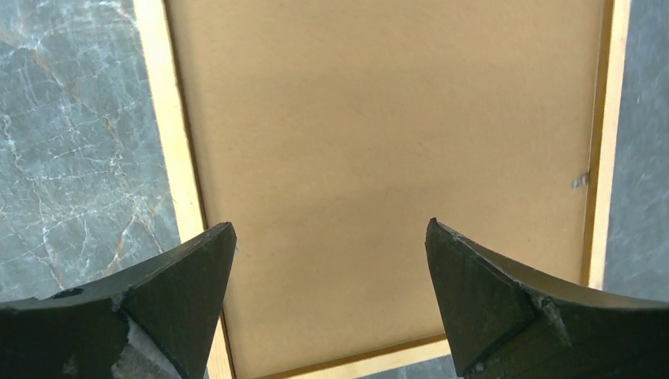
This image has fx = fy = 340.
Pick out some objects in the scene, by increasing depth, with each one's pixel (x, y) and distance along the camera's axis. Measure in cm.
1. wooden framed board: [330, 135], 23.1 cm
2. small gray object: [583, 180], 28.5 cm

